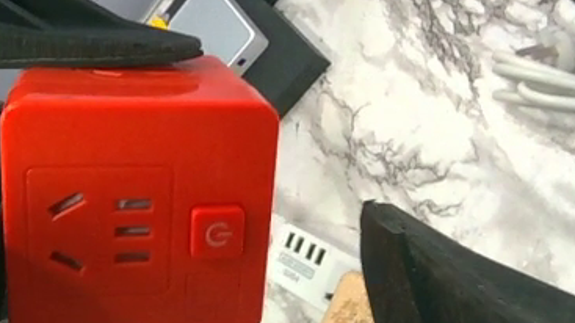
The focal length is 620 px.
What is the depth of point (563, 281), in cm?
39.2
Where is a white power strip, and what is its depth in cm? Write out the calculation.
Position in the image: (307, 265)
Opposite edges: (290, 290), (318, 239)
Size in pixels = √((318 - 290)² + (290 - 239)²) = 58 px
Actual size ≈ 4.6 cm
Distance = focal length × actual size / size in pixels = 620 × 4.6 / 58 = 49.2 cm
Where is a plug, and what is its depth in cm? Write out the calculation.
Position in the image: (137, 171)
Opposite edges: (4, 211), (272, 195)
Size in pixels = √((272 - 4)² + (211 - 195)²) = 268 px
Actual size ≈ 5.6 cm
Distance = focal length × actual size / size in pixels = 620 × 5.6 / 268 = 13.0 cm
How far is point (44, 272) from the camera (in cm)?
12.9
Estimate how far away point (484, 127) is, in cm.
44.8
